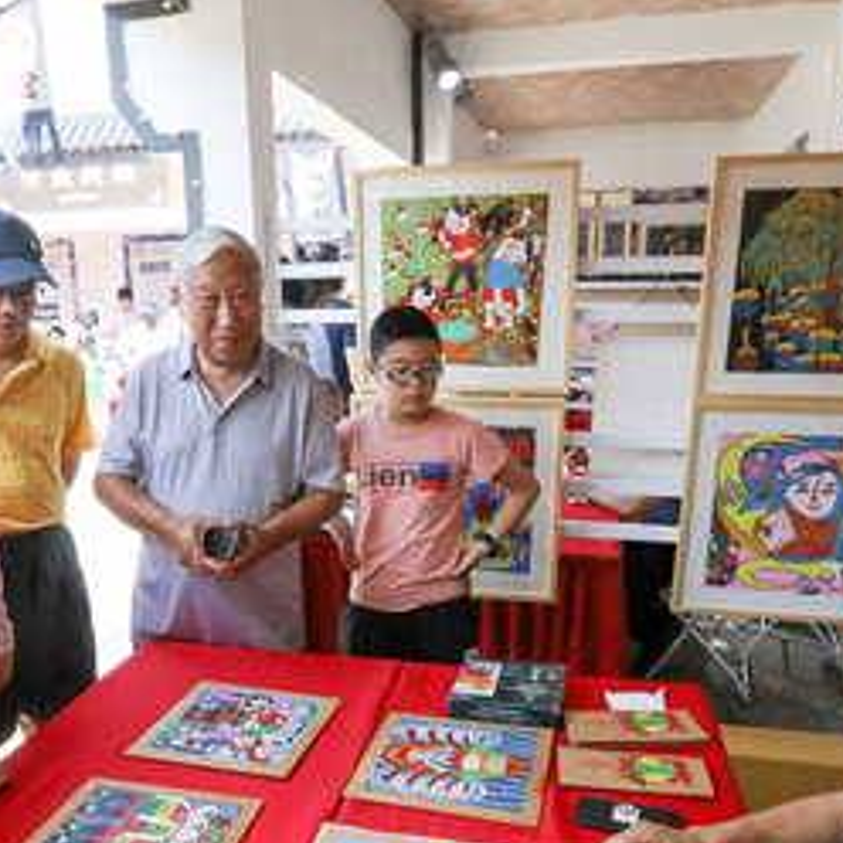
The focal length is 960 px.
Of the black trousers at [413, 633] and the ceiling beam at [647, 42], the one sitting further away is the ceiling beam.
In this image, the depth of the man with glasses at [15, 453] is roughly 6.8ft.
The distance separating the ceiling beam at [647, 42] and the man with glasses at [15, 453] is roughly 13.3ft.
